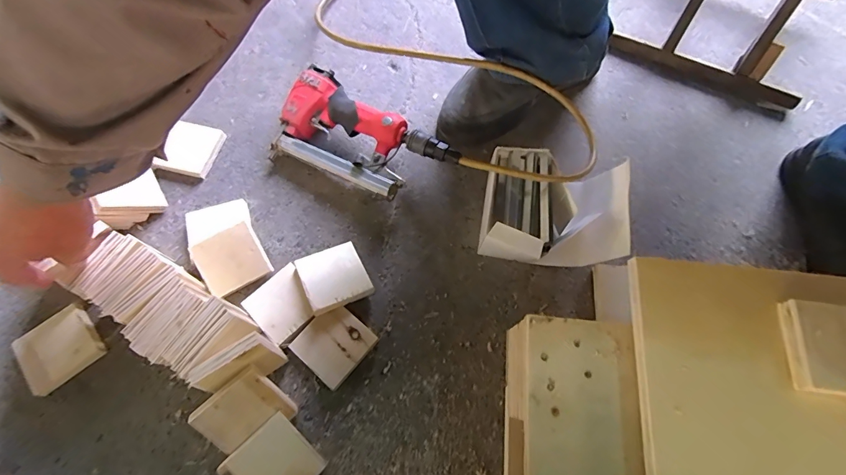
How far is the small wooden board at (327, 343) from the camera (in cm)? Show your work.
Endpoints: (358, 318), (310, 369)
True size ≈ 8.1 cm
Apparent size = √((358 - 310)² + (369 - 318)²) = 70 px
Focal length ≈ 400 px
Distance from the camera = focal length × true size / apparent size = 400 × 8.1 / 70 = 46.3 cm
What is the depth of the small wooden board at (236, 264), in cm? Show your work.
Endpoints: (199, 273), (259, 242)
True size ≈ 8.3 cm
Apparent size = √((259 - 199)² + (273 - 242)²) = 68 px
Distance from the camera = focal length × true size / apparent size = 400 × 8.3 / 68 = 48.8 cm
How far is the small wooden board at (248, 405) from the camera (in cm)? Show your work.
Endpoints: (208, 440), (278, 387)
True size ≈ 9.0 cm
Apparent size = √((278 - 208)² + (440 - 387)²) = 88 px
Distance from the camera = focal length × true size / apparent size = 400 × 9.0 / 88 = 40.9 cm
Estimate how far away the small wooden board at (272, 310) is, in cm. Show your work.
Endpoints: (243, 307), (294, 264)
True size ≈ 7.9 cm
Apparent size = √((294 - 243)² + (307 - 264)²) = 67 px
Distance from the camera = focal length × true size / apparent size = 400 × 7.9 / 67 = 47.2 cm
